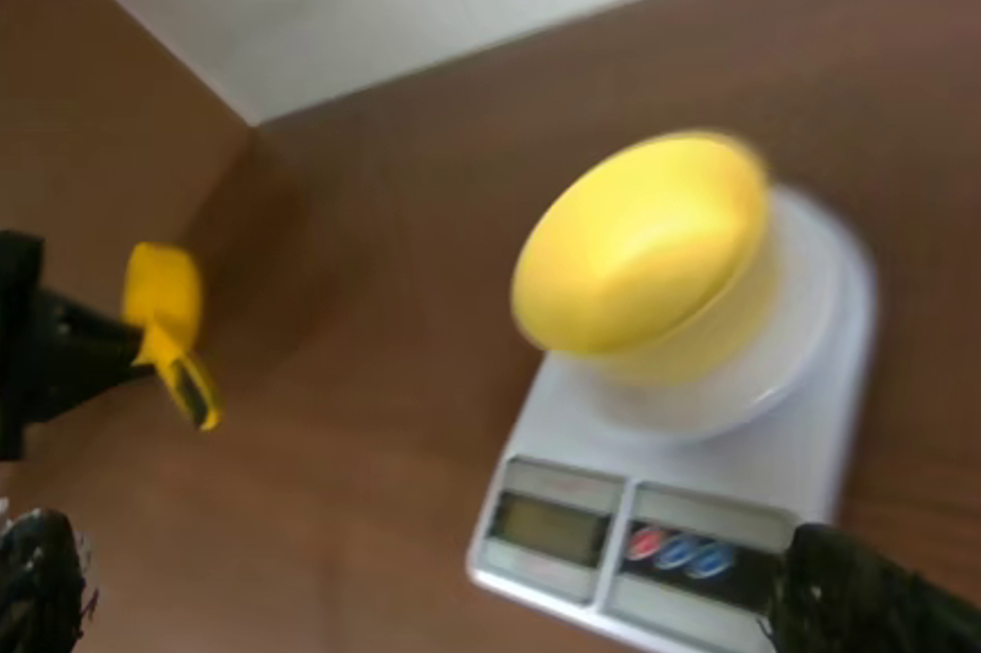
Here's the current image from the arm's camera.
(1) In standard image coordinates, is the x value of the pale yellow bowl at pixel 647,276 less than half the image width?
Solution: No.
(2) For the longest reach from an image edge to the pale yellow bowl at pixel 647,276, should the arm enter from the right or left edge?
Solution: Left.
